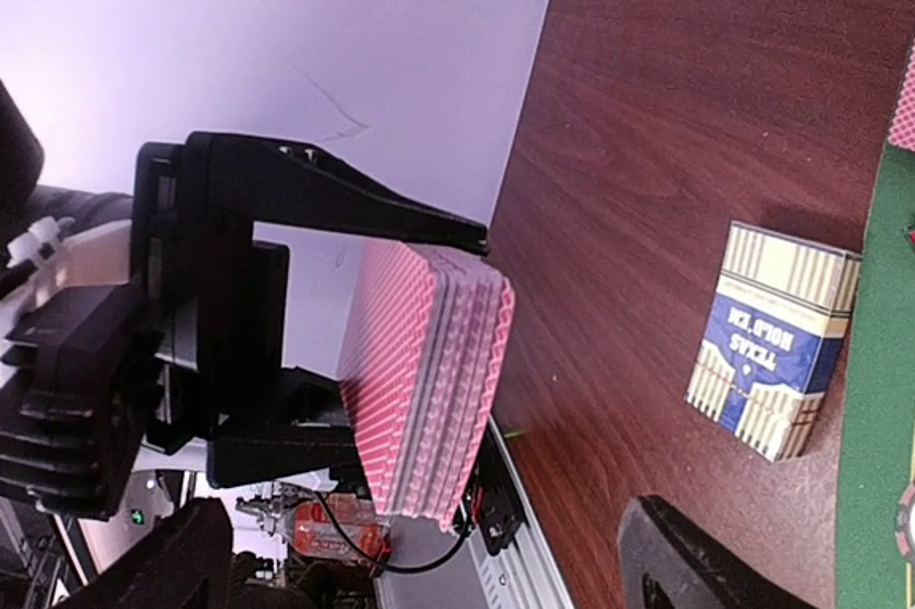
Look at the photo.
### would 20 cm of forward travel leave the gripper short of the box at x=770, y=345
No

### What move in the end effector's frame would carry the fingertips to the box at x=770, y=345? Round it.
Right by 15 cm, down by 3 cm, forward by 10 cm

